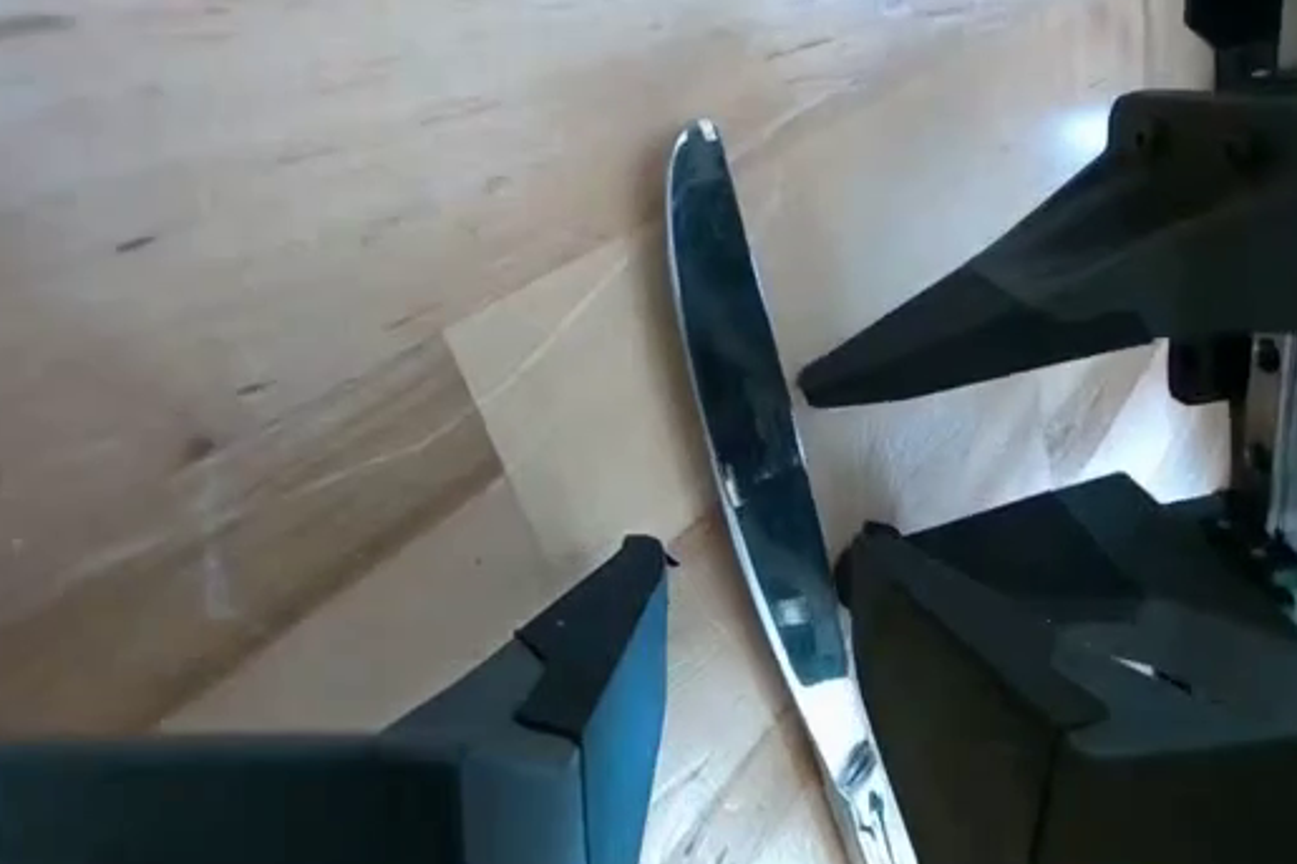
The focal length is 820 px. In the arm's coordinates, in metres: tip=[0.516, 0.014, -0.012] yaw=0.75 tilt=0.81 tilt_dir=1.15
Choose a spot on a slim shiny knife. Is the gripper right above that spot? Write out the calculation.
Slim shiny knife: at (741, 386)
Where the gripper would land: (685, 560)
Offset right in the image: about 0.010 m
Offset up in the image: about 0.025 m
Image right, in the arm's axes = (cos(yaw), sin(yaw)) = (cos(0.75), sin(0.75)) = (0.732, 0.682)
Image up, in the arm's axes = (-sin(yaw), cos(yaw)) = (-0.682, 0.732)
Move = offset right * image right + offset up * image up = 0.010 * (0.732, 0.682) + 0.025 * (-0.682, 0.732) = (-0.010, 0.025) m
Target = tip + move = (0.516, 0.014) + (-0.010, 0.025) = (0.506, 0.039) m
Length of the move = sqrt((-0.010)^2 + 0.025^2) = 0.027 m
Lined up (within 0.02 m)? 0.027 >= 0.02, so no
